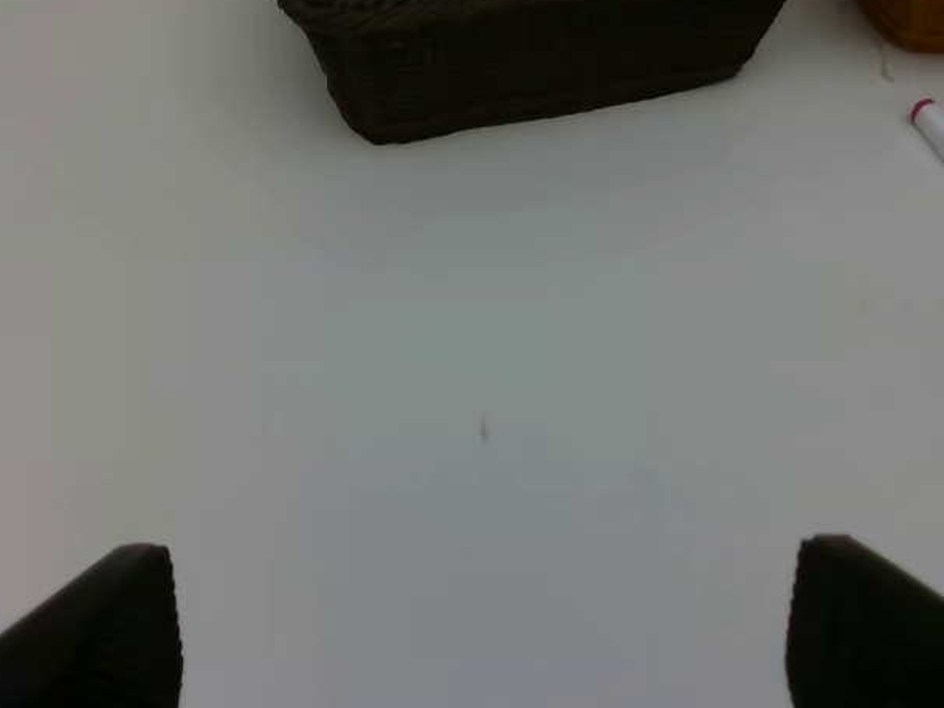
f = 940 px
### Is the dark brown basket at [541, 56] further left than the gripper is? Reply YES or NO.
NO

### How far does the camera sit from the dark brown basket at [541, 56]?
48.0 centimetres

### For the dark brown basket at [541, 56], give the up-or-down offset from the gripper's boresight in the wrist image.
up by 2.1 centimetres

